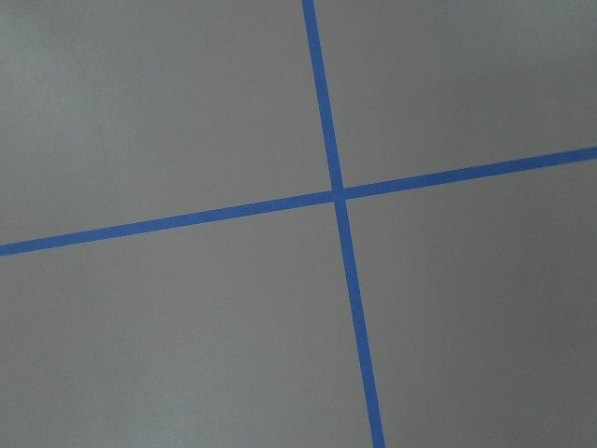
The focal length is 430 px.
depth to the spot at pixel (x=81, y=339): 15.5 inches
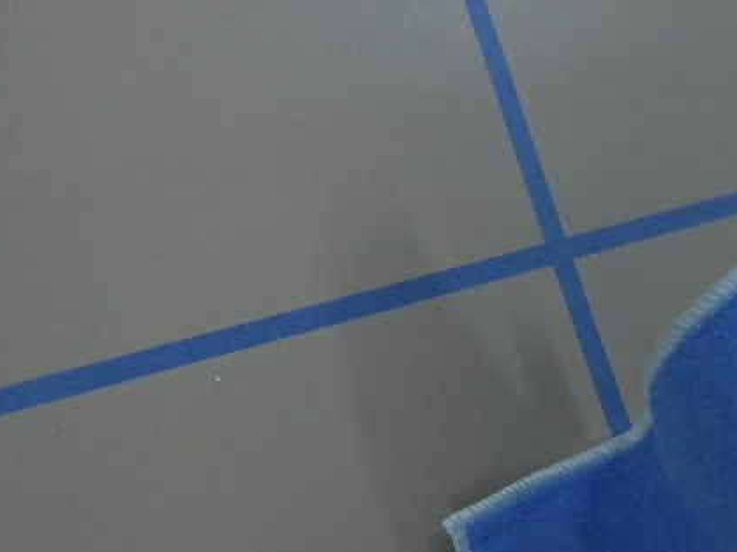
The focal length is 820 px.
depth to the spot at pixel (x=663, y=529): 12.6 inches
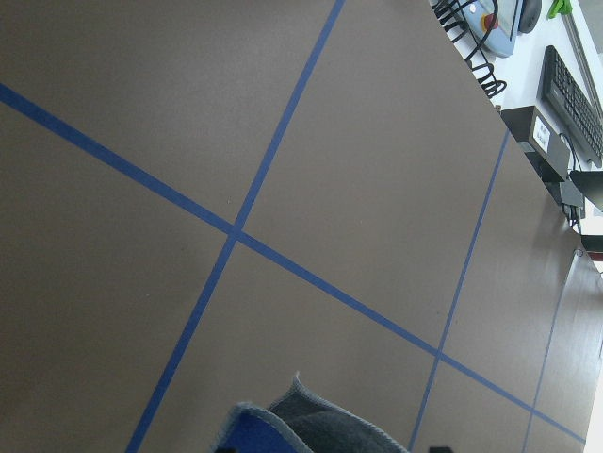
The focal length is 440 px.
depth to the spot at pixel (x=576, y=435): 41.9 inches
